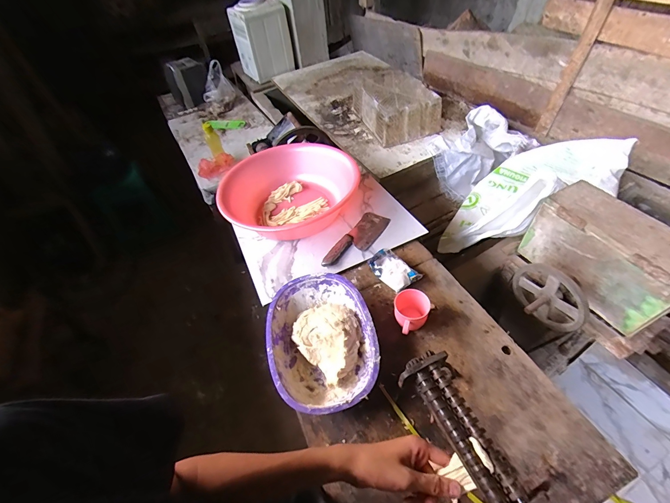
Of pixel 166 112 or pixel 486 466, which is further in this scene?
pixel 166 112

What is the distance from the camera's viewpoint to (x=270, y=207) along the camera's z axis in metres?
1.05

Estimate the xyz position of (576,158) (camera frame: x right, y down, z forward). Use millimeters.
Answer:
(974, -374, 1281)

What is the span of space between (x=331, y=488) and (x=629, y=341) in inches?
32.77

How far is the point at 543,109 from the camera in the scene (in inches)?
61.27

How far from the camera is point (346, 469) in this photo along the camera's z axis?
382 millimetres

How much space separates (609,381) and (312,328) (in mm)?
1441

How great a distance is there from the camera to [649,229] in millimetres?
763

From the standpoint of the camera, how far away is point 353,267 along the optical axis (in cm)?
85.0

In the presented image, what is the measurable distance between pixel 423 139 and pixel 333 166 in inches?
30.84

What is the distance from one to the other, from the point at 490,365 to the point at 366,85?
1.78 m

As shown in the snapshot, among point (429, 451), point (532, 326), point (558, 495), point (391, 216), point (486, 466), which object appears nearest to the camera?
point (486, 466)

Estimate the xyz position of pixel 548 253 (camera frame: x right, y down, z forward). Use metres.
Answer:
(0.631, 0.006, 0.940)

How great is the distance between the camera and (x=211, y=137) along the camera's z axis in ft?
5.39

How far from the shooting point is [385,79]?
73.16 inches

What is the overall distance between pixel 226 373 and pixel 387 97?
1657 mm

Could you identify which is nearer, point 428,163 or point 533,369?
point 533,369

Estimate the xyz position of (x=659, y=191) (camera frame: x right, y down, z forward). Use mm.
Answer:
(1288, -239, 1261)

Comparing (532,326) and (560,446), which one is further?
(532,326)

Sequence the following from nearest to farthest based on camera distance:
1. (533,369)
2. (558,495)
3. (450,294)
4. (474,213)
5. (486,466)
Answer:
(486,466)
(558,495)
(533,369)
(450,294)
(474,213)

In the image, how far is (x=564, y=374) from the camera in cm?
139.1

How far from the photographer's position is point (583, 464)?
0.53 metres

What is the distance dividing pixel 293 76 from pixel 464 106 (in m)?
1.33
